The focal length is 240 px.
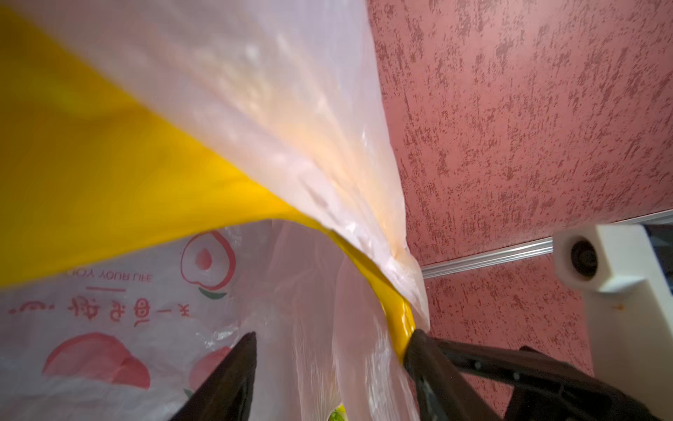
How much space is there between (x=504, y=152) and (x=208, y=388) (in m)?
0.630

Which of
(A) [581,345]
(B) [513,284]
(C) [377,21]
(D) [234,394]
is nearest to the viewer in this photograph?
(D) [234,394]

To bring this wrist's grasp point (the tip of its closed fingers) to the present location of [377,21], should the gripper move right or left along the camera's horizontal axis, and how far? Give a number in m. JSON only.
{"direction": "right", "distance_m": 0.067}

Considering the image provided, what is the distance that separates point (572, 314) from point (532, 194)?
1.136 feet

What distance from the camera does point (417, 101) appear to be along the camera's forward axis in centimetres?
44.3

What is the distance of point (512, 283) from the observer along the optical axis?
756 mm

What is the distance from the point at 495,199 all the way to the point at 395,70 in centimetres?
43.3

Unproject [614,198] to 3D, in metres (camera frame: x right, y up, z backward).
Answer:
(0.741, 0.026, -0.622)

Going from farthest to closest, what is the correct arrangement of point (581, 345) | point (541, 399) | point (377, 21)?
point (581, 345) > point (377, 21) > point (541, 399)

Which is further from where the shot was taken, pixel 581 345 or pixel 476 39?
pixel 581 345

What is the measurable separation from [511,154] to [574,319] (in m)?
0.492

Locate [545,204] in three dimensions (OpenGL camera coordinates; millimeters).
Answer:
(572, 11, -636)

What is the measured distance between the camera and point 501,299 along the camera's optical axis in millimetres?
745

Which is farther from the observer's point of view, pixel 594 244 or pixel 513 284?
pixel 513 284

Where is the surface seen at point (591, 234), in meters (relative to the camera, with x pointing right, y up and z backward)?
(0.135, -0.012, -0.123)

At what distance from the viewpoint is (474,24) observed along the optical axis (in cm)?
35.7

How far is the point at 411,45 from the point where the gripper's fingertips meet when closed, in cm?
43.0

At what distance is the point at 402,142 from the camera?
0.503 meters

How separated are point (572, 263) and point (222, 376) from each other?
0.185m

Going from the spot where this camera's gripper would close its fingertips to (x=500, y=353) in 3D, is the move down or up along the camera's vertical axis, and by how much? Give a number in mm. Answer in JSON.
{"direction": "down", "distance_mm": 25}

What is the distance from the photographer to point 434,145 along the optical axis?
0.509m

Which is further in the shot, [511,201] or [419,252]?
[419,252]

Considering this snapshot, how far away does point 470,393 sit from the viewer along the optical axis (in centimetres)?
6.4

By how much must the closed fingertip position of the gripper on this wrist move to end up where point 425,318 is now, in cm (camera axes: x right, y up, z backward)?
(4.8, -0.4, -3.1)

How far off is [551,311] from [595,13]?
680 mm

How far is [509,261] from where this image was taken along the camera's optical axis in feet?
2.599

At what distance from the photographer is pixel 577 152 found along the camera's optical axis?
0.513m
